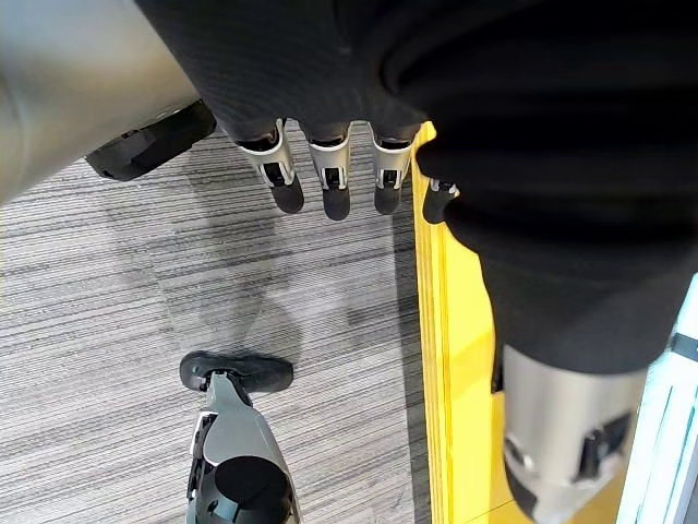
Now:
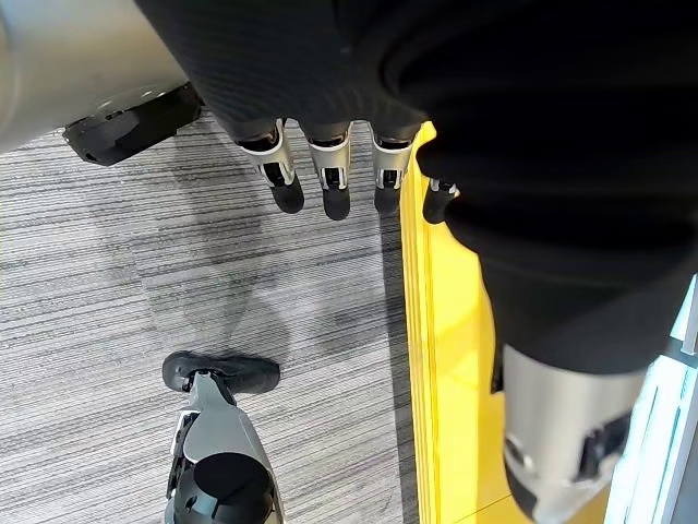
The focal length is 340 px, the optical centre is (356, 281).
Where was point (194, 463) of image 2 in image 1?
[214, 466]
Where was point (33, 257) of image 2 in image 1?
[53, 260]
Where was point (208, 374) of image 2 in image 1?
[225, 374]
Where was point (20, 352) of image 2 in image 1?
[42, 352]
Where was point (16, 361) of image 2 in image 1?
[39, 362]
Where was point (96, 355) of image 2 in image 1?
[116, 355]
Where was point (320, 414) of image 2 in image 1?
[332, 412]
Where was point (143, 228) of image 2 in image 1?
[160, 231]
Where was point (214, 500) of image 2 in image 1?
[234, 505]
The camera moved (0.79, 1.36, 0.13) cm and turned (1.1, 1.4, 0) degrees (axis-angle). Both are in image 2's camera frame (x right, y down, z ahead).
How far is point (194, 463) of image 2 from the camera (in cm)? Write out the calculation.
Same point in image 1: (214, 466)
Lens distortion: small
Without the rotation = (214, 466) rotated by (-1.1, -1.4, 0) degrees = (203, 477)
Shift in y = 477 − 463 = 14 px
Pixels from centre = 477 − 281 = 196 px
Depth = (focal length × move down − pixels from centre × move ahead) ÷ shift = (340 × 1.36 − 196 × 0.13) ÷ 14 = (462.4 − 25.48) ÷ 14 = 436.92 ÷ 14 = 31.2 cm
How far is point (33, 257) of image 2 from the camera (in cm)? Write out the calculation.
Same point in image 1: (53, 260)
Lens distortion: small
Without the rotation = (53, 260) rotated by (-1.1, -1.4, 0) degrees = (38, 266)
Shift in y = 266 − 257 = 9 px, too small to triangulate
Depth ≈ 48.4 cm
